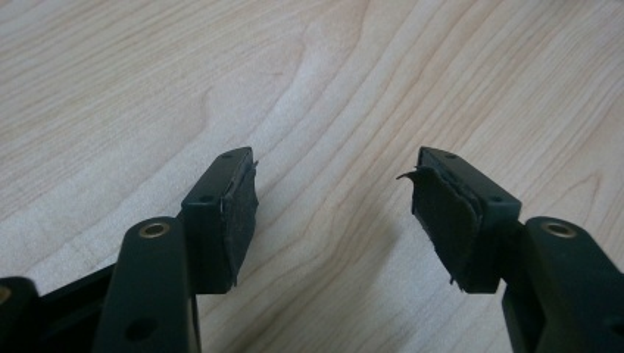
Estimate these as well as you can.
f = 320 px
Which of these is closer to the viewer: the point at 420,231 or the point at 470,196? the point at 470,196
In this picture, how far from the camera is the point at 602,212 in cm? approximately 12.8 cm
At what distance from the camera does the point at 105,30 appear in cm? approximately 13.1 cm
